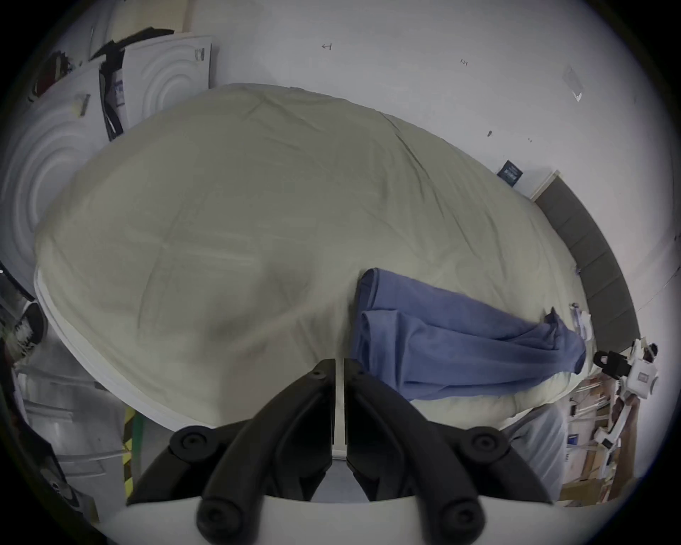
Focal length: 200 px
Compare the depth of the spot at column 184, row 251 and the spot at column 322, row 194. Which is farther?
The spot at column 322, row 194.
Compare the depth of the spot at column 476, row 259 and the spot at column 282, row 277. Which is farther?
The spot at column 476, row 259.
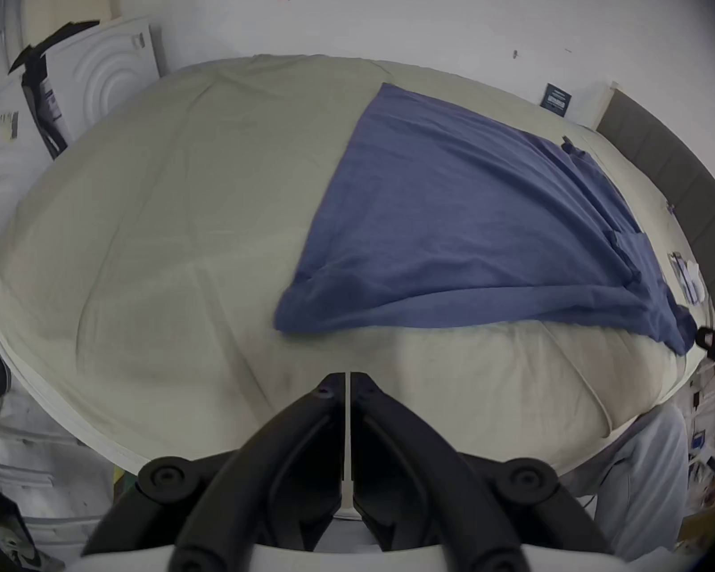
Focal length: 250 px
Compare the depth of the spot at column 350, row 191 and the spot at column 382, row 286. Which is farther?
The spot at column 350, row 191.
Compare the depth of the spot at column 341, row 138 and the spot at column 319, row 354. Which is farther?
The spot at column 341, row 138.
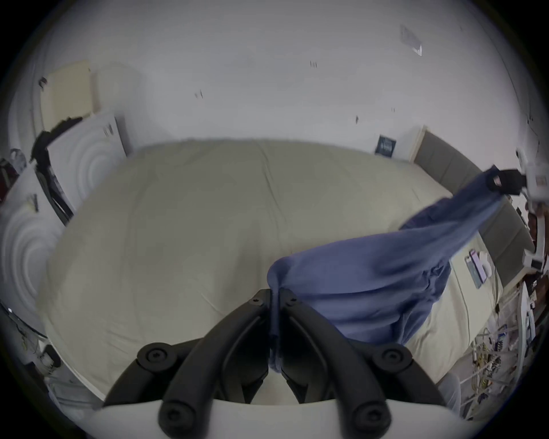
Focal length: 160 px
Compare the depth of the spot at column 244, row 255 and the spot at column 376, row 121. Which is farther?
The spot at column 376, row 121.
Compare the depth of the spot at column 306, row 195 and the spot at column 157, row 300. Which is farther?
The spot at column 306, row 195.
